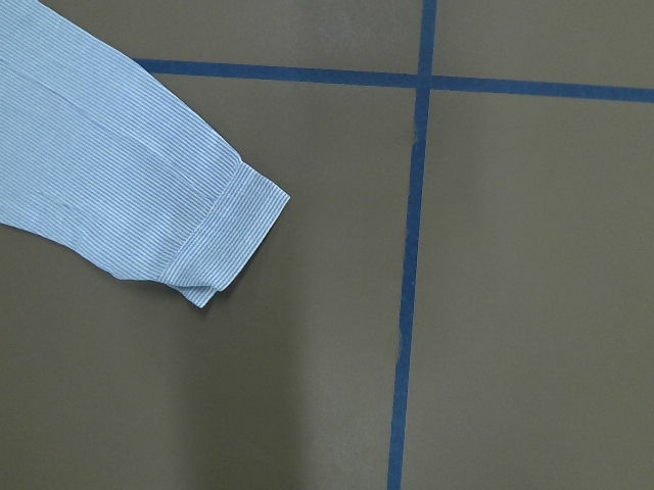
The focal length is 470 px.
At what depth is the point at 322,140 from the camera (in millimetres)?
345

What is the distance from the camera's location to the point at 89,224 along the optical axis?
1.145 feet

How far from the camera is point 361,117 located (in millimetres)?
344

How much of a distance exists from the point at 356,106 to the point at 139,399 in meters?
0.268

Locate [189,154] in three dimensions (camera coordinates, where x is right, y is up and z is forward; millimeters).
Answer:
(-102, 65, 346)

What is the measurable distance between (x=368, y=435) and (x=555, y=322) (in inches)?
6.25

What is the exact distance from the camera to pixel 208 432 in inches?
13.69

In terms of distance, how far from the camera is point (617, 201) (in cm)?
34.0

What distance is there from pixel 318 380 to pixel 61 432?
0.195 m

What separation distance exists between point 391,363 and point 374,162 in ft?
0.484

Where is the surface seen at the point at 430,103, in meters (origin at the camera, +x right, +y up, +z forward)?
(0.074, 0.102, 0.343)

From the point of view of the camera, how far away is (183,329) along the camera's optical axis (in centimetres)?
34.9

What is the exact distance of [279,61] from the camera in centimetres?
34.5

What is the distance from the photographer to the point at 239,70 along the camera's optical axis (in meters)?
0.346

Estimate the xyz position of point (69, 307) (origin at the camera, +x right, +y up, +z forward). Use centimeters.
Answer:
(-19.2, -4.8, 35.1)

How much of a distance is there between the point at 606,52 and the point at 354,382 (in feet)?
0.985

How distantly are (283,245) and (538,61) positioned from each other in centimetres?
22.7

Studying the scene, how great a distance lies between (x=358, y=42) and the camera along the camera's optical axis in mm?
343
